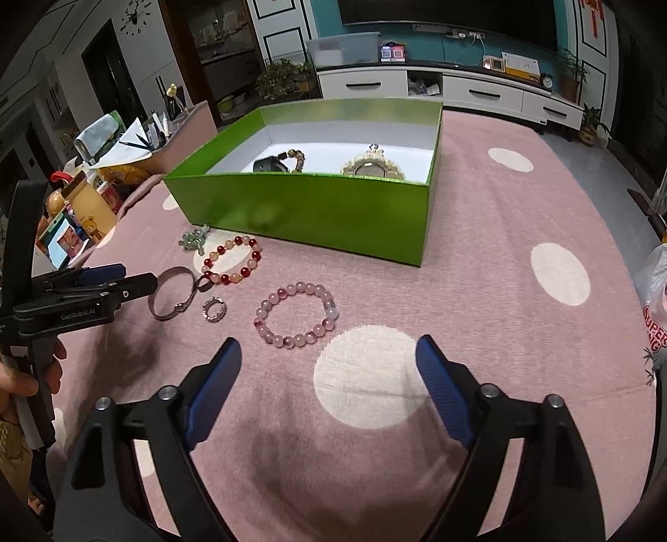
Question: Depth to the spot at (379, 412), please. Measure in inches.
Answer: It's about 5 inches away.

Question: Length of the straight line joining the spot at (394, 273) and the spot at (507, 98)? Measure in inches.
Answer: The distance is about 74 inches.

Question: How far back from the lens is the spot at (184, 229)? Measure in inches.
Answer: 11 inches, roughly.

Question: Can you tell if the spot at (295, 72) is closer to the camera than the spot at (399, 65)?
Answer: no

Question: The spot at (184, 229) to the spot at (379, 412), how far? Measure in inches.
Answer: roughly 12 inches

